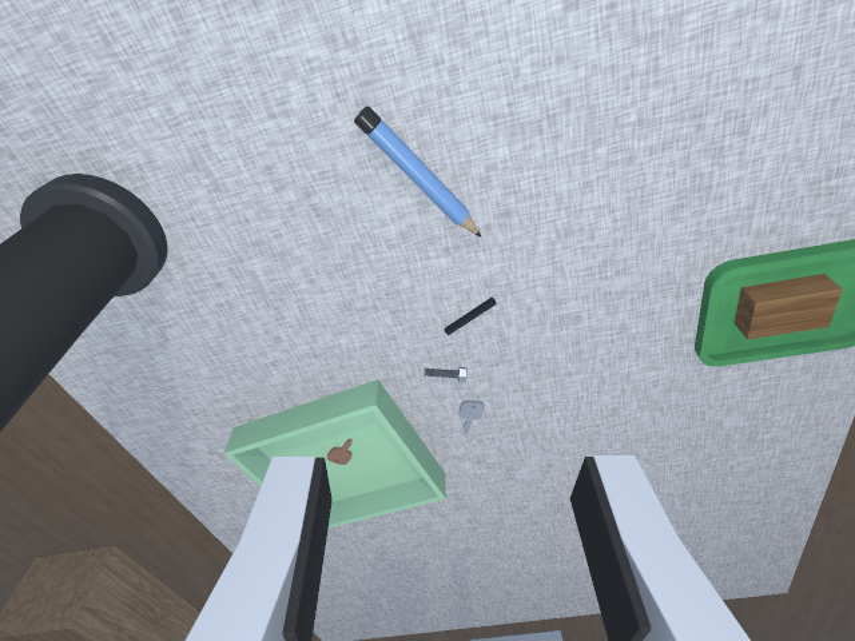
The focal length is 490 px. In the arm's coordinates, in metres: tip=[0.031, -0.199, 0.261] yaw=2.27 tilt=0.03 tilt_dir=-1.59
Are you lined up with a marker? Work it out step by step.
Marker: at (414, 168)
Going straight down, the gripper lands at: (437, 143)
Offset right in the image ≈ -0.015 m
Offset up in the image ≈ -0.013 m
Image right, in the arm's axes = (cos(yaw), sin(yaw)) = (cos(2.27), sin(2.27)) = (-0.644, 0.765)
Image up, in the arm's axes = (-sin(yaw), cos(yaw)) = (-0.765, -0.644)
Move = offset right × image right + offset up × image up = -0.015 × (-0.644, 0.765) + (-0.013) × (-0.765, -0.644) = (0.020, -0.003) m
Goal = tip + move = (0.031, -0.199) + (0.020, -0.003) = (0.051, -0.202) m
Distance to move = √(0.020² + (-0.003)²) = 0.02022 m
Lined up (within 0.02 m)? 0.02022 ≥ 0.02, so no
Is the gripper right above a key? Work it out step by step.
Key: at (470, 413)
Going straight down, the gripper lands at: (437, 143)
Offset right in the image ≈ 0.041 m
Offset up in the image ≈ -0.256 m
Image right, in the arm's axes = (cos(yaw), sin(yaw)) = (cos(2.27), sin(2.27)) = (-0.644, 0.765)
Image up, in the arm's axes = (-sin(yaw), cos(yaw)) = (-0.765, -0.644)
Move = offset right × image right + offset up × image up = 0.041 × (-0.644, 0.765) + (-0.256) × (-0.765, -0.644) = (0.169, 0.196) m
Goal = tip + move = (0.031, -0.199) + (0.169, 0.196) = (0.200, -0.003) m
Distance to move = √(0.169² + 0.196²) = 0.259 m
Lined up (within 0.02 m)? 0.259 ≥ 0.02, so no
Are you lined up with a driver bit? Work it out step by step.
Driver bit: at (470, 315)
Going straight down, the gripper lands at: (437, 143)
Offset right in the image ≈ 0.032 m
Offset up in the image ≈ -0.136 m
Image right, in the arm's axes = (cos(yaw), sin(yaw)) = (cos(2.27), sin(2.27)) = (-0.644, 0.765)
Image up, in the arm's axes = (-sin(yaw), cos(yaw)) = (-0.765, -0.644)
Move = offset right × image right + offset up × image up = 0.032 × (-0.644, 0.765) + (-0.136) × (-0.765, -0.644) = (0.083, 0.112) m
Goal = tip + move = (0.031, -0.199) + (0.083, 0.112) = (0.114, -0.087) m
Distance to move = √(0.083² + 0.112²) = 0.139 m
Lined up (within 0.02 m)? 0.139 ≥ 0.02, so no
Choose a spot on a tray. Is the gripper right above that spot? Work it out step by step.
Tray: at (767, 269)
Going straight down, the gripper lands at: (437, 143)
Offset right in the image ≈ 0.249 m
Offset up in the image ≈ -0.084 m
Image right, in the arm's axes = (cos(yaw), sin(yaw)) = (cos(2.27), sin(2.27)) = (-0.644, 0.765)
Image up, in the arm's axes = (-sin(yaw), cos(yaw)) = (-0.765, -0.644)
Move = offset right × image right + offset up × image up = 0.249 × (-0.644, 0.765) + (-0.084) × (-0.765, -0.644) = (-0.096, 0.245) m
Goal = tip + move = (0.031, -0.199) + (-0.096, 0.245) = (-0.065, 0.046) m
Distance to move = √((-0.096)² + 0.245²) = 0.263 m
Lined up (within 0.02 m)? 0.263 ≥ 0.02, so no
